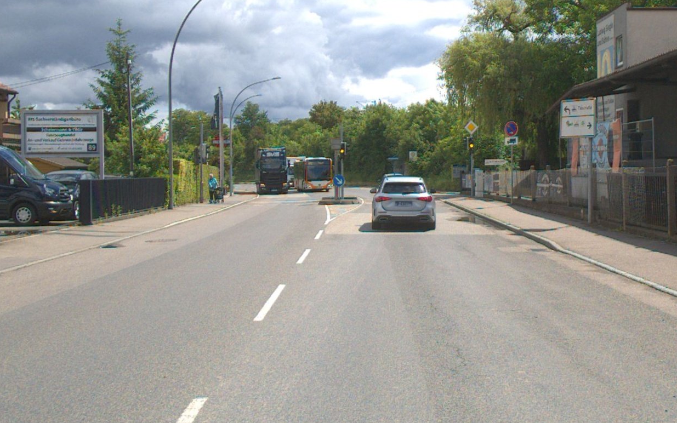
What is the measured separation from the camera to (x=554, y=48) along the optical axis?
50.7m

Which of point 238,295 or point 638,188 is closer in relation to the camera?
point 238,295

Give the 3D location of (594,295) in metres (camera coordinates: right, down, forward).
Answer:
(3.39, 1.07, 11.60)

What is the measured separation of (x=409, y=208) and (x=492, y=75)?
2939cm

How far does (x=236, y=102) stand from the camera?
68293 mm

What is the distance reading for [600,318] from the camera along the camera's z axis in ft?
31.8

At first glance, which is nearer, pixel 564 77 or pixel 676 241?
pixel 676 241

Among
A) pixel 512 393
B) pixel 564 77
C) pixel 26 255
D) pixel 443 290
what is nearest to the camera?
pixel 512 393

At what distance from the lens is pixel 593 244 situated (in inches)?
737

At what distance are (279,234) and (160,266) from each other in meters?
8.01

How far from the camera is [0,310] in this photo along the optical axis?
440 inches

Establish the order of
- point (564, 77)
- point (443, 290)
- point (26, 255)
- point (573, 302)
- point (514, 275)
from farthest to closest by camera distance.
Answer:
1. point (564, 77)
2. point (26, 255)
3. point (514, 275)
4. point (443, 290)
5. point (573, 302)

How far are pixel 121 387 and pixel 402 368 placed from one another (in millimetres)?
2167

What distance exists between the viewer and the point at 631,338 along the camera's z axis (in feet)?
27.9

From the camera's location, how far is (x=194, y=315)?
393 inches

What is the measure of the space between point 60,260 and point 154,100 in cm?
3111

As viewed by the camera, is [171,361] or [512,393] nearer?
[512,393]

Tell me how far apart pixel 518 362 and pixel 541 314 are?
2682mm

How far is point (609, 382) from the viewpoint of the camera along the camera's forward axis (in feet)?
21.9

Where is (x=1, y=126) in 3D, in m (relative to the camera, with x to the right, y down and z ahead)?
(-19.11, -4.65, 51.59)

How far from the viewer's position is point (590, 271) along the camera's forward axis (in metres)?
14.7

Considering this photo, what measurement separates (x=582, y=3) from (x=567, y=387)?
1747 inches

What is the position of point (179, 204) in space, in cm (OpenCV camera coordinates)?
(-755, -35, 4282)
